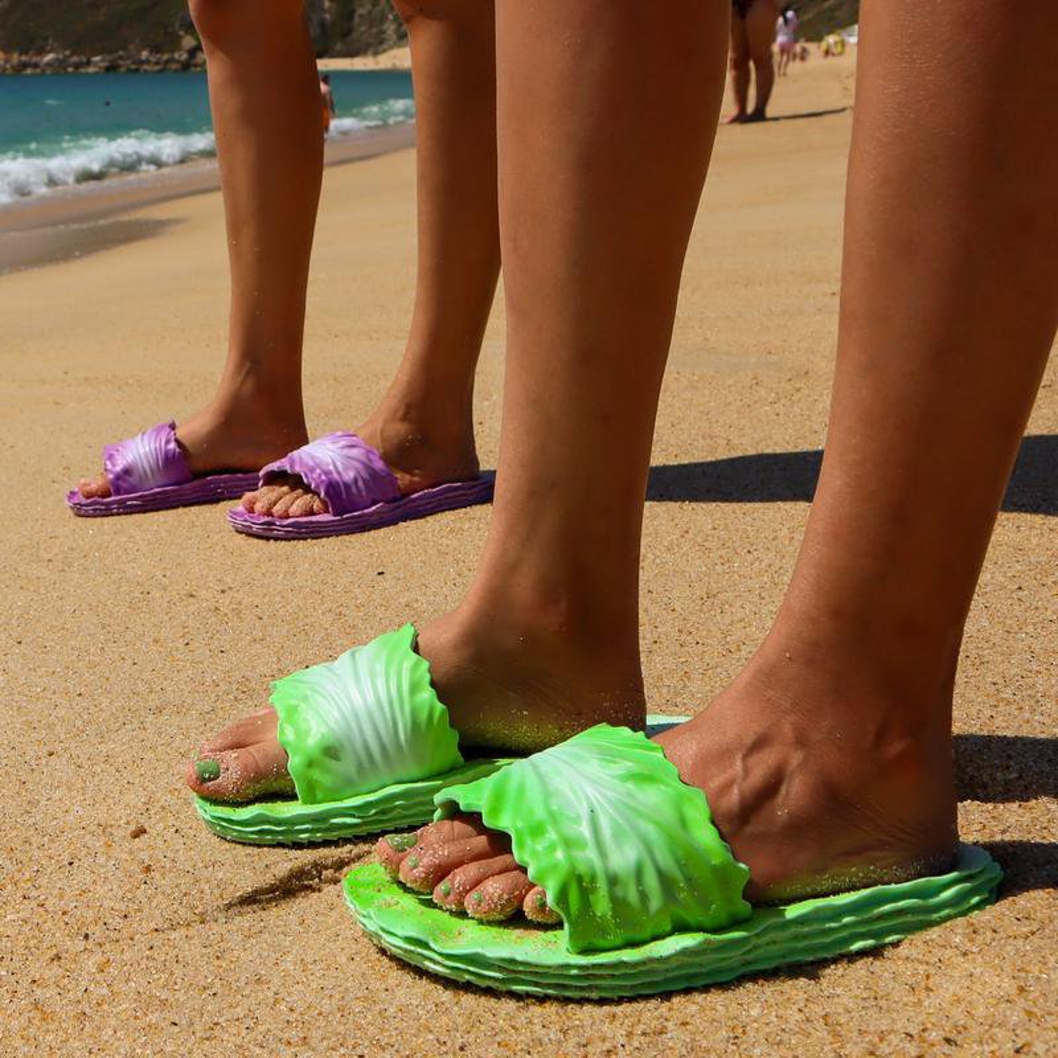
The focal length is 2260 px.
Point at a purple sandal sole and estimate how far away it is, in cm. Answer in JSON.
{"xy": [368, 515], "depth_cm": 172.5}
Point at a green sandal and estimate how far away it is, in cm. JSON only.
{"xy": [636, 884], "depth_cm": 103.0}
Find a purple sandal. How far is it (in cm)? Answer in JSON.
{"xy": [352, 493], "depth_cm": 172.9}
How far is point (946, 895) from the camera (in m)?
1.045
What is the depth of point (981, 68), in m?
0.955
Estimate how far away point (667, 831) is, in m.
1.043
